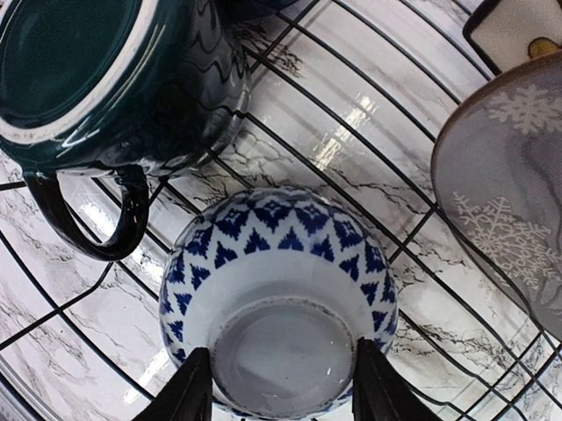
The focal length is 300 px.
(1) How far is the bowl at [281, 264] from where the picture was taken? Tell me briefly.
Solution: That's 9.6 centimetres.
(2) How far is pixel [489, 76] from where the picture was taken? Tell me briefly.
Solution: That's 14.6 centimetres.
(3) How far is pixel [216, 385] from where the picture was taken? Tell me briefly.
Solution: That's 8.8 centimetres.
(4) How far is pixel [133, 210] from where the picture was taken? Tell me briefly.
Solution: That's 12.2 centimetres.
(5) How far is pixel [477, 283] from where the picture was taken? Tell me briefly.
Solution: That's 16.0 centimetres.
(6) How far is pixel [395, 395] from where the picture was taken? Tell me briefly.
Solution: That's 6.1 centimetres.
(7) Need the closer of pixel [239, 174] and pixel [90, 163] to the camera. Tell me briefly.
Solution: The nearer one is pixel [90, 163].
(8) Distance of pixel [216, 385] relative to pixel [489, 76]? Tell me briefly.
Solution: Best guess: 22.0 centimetres.
